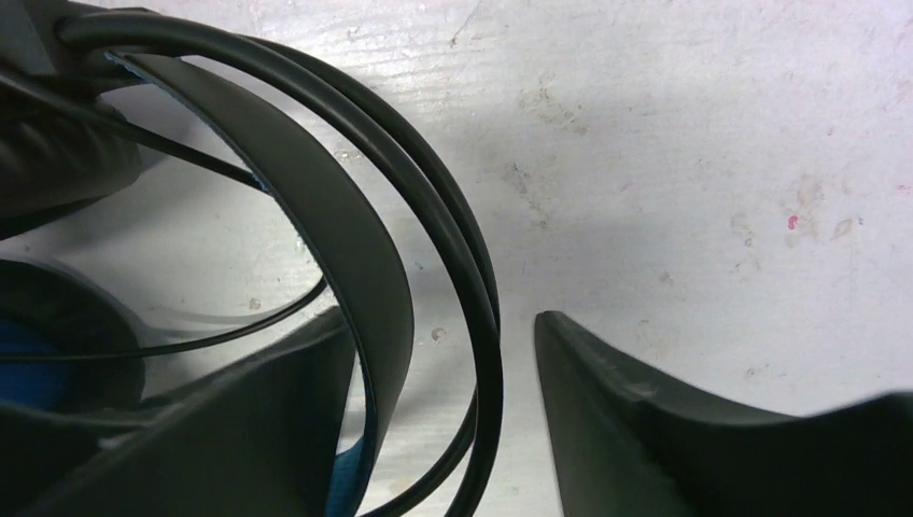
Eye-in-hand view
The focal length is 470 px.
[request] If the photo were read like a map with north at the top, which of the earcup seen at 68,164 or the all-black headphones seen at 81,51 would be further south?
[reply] the earcup
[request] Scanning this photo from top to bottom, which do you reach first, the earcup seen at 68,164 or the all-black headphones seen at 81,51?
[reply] the all-black headphones
